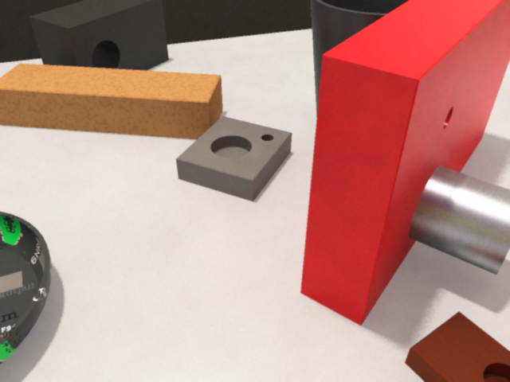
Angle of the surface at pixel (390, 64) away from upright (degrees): 90
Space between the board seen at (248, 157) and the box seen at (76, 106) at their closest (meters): 0.004
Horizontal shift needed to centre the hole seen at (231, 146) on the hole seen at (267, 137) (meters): 0.027
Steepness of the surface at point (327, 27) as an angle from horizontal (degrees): 83
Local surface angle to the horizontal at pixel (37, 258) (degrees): 58
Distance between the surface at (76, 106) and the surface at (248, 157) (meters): 0.142
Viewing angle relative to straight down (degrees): 52
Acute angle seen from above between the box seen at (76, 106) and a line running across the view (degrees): 8
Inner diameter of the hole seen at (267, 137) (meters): 0.009
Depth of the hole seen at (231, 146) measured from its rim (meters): 0.009
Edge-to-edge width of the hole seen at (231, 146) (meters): 0.028
